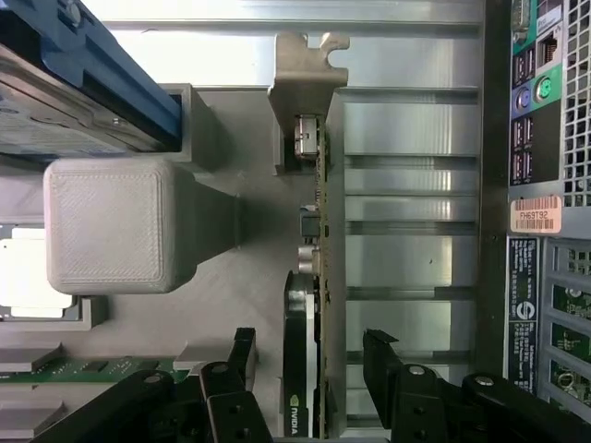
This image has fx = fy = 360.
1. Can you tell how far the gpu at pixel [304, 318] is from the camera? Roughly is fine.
139mm
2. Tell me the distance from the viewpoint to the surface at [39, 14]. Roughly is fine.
77mm
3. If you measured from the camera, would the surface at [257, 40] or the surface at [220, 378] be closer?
the surface at [220, 378]
